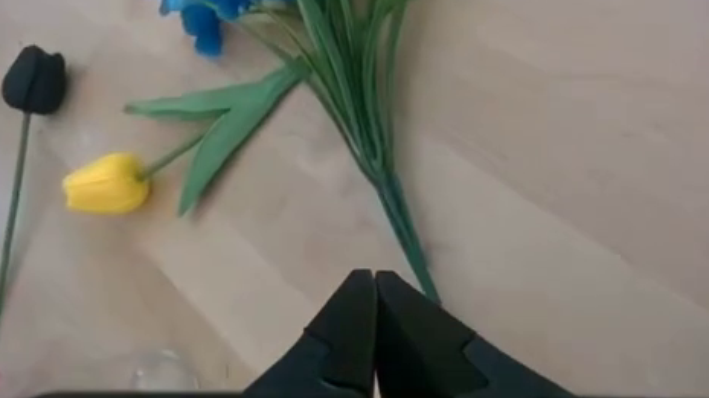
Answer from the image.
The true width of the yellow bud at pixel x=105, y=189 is 3.0cm.
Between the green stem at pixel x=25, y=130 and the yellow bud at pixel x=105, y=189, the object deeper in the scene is the green stem.
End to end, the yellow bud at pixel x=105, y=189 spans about 4.2cm.
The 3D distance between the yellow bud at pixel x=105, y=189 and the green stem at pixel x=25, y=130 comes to 13.8cm.
